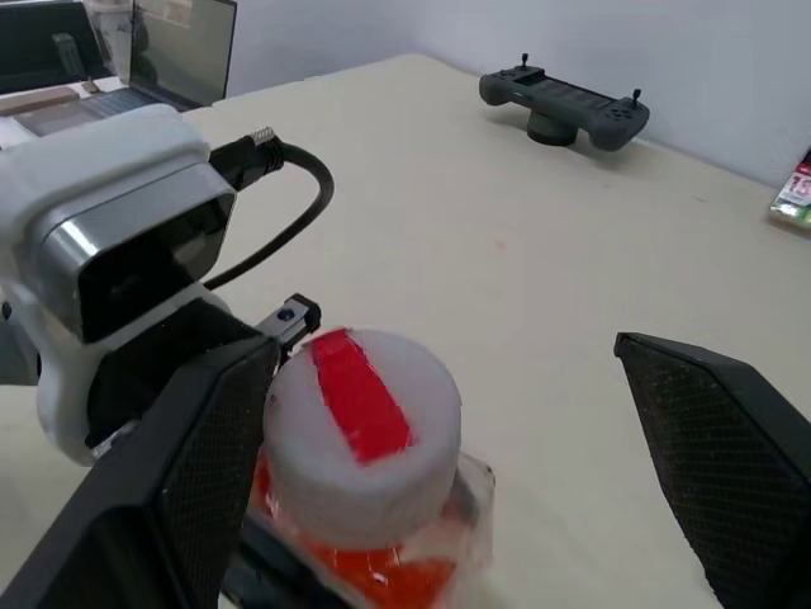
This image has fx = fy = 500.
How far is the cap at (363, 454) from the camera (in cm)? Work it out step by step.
True size ≈ 4.6 cm
Endpoints: (363, 330), (363, 547)
Apparent size = 547 − 330 = 217 px
Depth = focal length × true size / apparent size = 500 × 4.6 / 217 = 10.6 cm
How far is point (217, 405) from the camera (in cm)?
7.1
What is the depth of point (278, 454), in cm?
9.6
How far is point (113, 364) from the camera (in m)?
0.131
